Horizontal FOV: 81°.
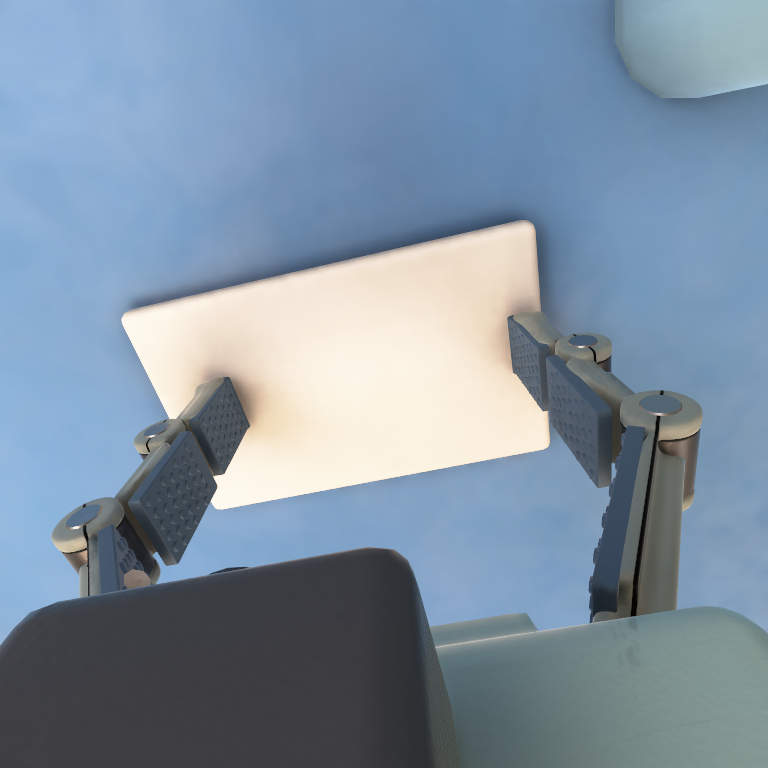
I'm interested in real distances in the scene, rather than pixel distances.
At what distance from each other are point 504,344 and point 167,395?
138mm

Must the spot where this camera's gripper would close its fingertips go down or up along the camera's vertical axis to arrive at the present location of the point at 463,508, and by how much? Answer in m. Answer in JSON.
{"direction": "down", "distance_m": 0.062}

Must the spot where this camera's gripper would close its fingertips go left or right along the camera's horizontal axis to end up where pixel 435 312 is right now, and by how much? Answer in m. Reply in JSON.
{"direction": "right", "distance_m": 0.024}

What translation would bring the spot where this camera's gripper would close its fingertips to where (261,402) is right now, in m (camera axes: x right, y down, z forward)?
(-0.046, 0.007, 0.016)

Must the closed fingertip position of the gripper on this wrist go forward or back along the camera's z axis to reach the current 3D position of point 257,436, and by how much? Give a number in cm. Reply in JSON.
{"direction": "forward", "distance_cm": 2.3}

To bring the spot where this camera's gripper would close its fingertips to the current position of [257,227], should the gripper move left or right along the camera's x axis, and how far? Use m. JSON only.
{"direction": "left", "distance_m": 0.042}

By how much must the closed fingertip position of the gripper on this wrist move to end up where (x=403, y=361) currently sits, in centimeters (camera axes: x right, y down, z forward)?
(1.3, -1.0, 0.8)

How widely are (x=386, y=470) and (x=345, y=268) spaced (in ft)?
0.30

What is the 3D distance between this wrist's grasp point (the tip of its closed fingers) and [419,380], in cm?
2.3

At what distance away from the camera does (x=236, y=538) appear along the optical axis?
0.23 meters

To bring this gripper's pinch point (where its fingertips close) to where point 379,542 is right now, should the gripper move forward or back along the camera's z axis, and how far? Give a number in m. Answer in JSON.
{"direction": "forward", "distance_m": 0.064}

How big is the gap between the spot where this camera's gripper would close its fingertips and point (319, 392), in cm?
2.6

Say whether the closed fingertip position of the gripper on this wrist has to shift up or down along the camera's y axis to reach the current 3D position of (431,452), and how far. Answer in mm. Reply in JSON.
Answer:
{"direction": "down", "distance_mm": 30}

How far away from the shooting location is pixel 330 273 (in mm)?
165

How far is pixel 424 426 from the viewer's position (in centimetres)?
19.4

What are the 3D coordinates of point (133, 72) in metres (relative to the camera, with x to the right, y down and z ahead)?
(-0.081, -0.100, 0.146)

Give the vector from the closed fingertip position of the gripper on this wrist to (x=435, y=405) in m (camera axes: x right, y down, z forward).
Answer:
(0.026, 0.008, 0.017)

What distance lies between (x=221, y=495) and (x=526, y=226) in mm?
173

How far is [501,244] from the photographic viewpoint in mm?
161

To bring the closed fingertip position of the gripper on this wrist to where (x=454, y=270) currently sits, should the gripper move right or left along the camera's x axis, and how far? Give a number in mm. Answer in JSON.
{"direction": "right", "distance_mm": 31}
